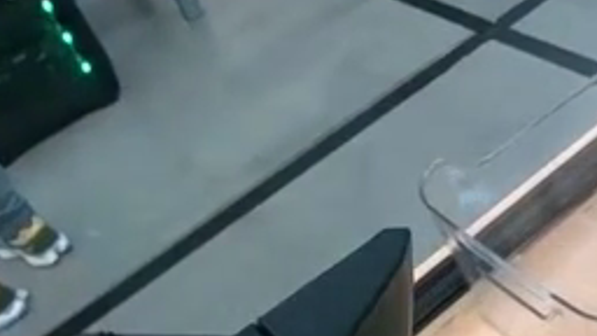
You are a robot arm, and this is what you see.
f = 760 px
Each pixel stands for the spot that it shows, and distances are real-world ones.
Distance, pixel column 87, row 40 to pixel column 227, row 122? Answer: Looks like 62.9 cm.
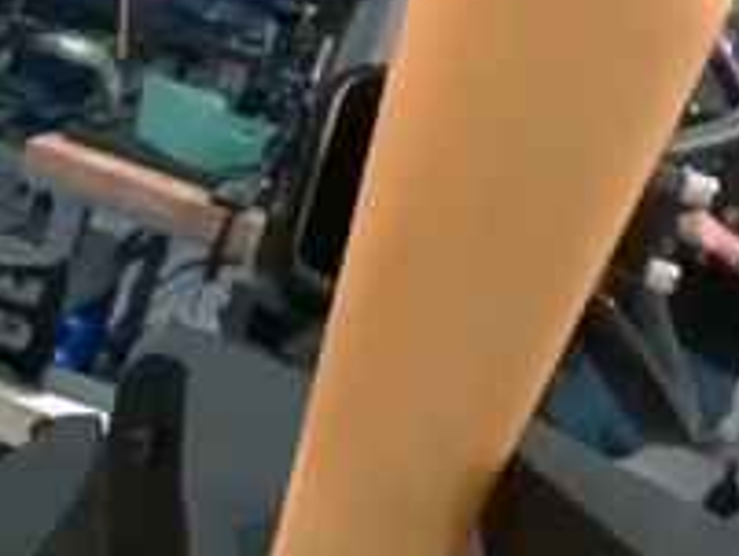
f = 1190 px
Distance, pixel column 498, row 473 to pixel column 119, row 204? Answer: Looks like 188.4 cm.
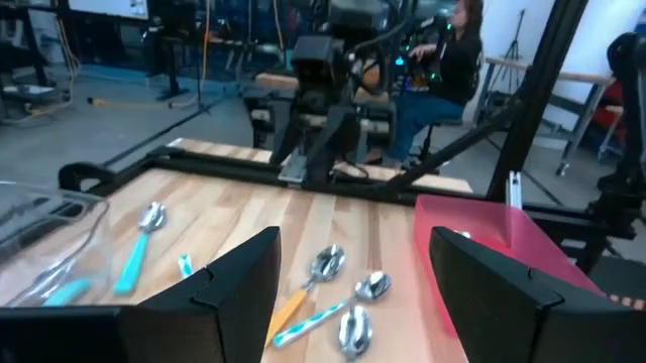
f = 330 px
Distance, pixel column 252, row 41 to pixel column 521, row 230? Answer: Looks like 417.9 cm.
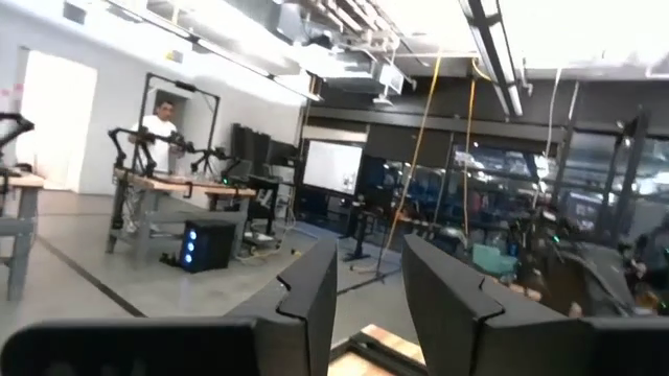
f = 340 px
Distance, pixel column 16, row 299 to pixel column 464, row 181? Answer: Looks like 462.2 cm.
